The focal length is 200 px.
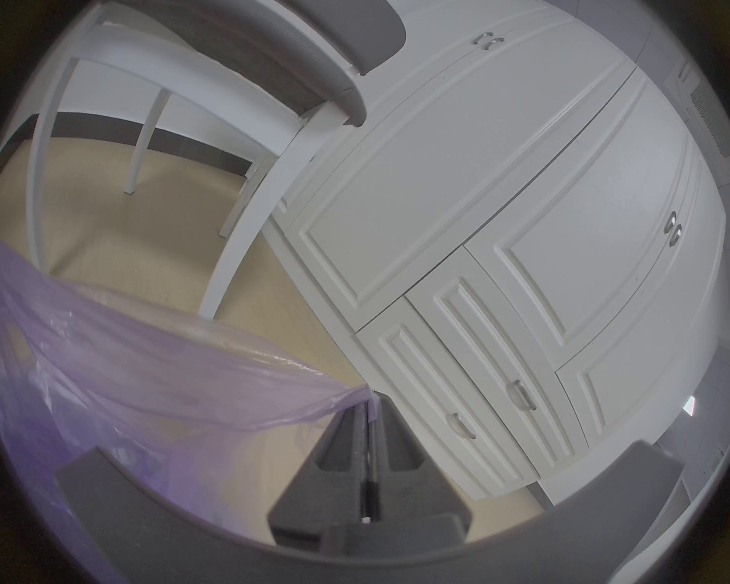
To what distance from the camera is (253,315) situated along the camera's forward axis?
0.43 meters

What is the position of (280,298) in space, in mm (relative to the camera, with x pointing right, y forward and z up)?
(-245, 543, -17)

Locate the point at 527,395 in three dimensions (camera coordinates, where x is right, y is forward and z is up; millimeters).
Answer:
(406, 371, -256)

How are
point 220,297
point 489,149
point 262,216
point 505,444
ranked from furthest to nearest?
1. point 505,444
2. point 489,149
3. point 220,297
4. point 262,216

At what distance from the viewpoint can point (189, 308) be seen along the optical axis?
31.4cm

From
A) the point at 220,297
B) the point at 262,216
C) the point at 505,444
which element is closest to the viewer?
the point at 262,216

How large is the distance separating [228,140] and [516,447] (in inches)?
62.36

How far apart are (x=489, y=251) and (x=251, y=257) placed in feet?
2.15

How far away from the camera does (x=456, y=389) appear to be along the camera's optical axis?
0.45 metres

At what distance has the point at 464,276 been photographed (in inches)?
16.49

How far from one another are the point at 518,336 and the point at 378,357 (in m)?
0.36

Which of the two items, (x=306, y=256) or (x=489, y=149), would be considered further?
(x=306, y=256)

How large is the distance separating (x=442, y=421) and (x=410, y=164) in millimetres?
691

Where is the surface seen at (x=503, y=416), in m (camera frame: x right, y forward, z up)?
(0.363, 0.398, -0.324)

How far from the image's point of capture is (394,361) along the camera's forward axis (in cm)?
51.1

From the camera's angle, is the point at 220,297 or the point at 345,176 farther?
the point at 345,176

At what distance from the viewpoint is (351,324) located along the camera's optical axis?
553 millimetres

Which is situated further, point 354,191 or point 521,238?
point 354,191

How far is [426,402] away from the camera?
485 millimetres

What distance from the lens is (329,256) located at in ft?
1.83

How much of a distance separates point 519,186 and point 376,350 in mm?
547

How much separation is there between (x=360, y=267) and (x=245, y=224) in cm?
36.0

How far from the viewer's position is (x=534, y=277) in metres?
0.36
